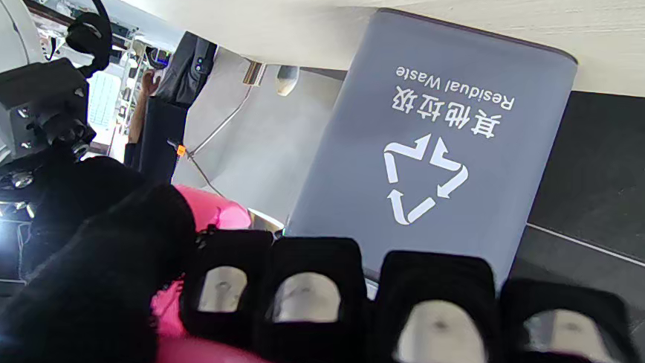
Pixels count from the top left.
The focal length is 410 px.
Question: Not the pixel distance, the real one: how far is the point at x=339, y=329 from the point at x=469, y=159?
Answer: 0.323 m

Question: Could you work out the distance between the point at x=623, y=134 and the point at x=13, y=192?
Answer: 0.548 m

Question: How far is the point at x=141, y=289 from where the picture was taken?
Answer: 0.072 m

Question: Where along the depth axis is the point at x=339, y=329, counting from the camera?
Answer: 0.069 m

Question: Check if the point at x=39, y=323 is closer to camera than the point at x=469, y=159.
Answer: Yes

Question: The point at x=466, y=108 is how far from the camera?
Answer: 0.365 m

